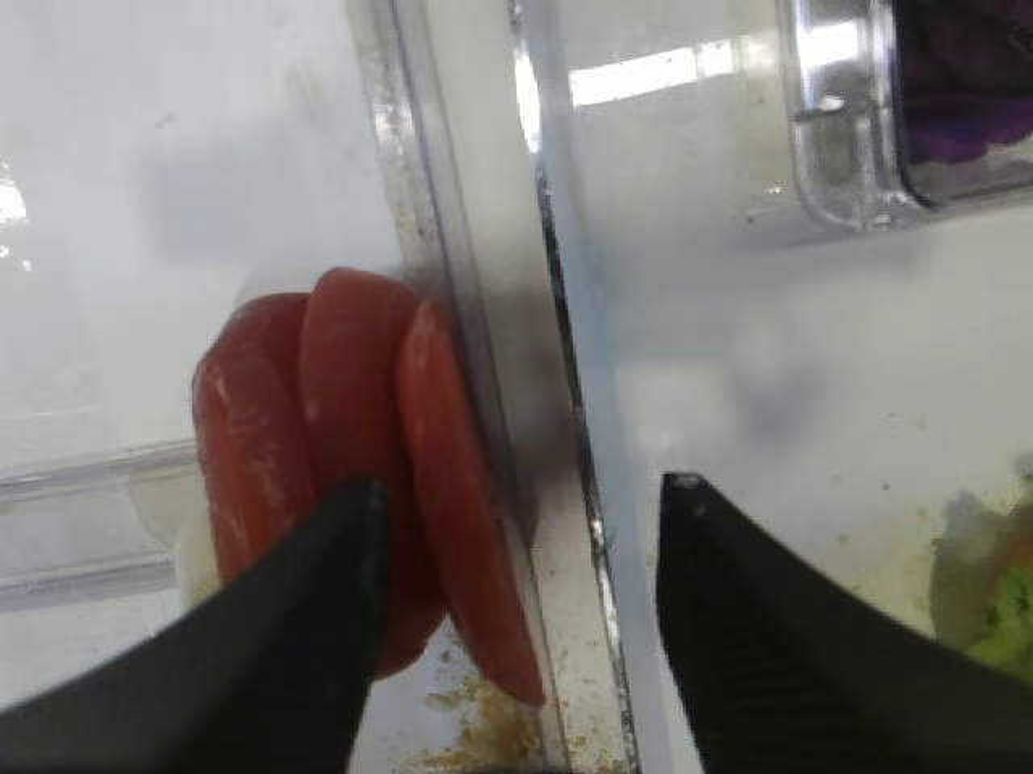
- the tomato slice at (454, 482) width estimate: 0.012 meters
